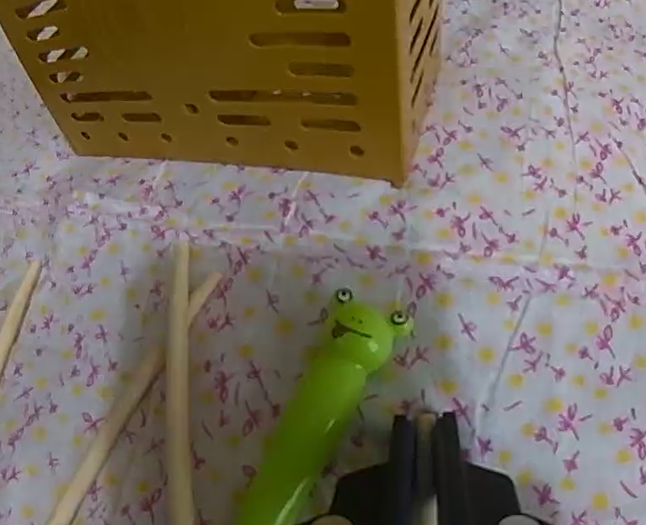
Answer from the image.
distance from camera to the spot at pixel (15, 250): 184mm
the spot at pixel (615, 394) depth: 117mm
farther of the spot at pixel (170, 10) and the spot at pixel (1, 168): The spot at pixel (1, 168)
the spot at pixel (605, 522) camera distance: 100mm
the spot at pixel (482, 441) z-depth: 119mm
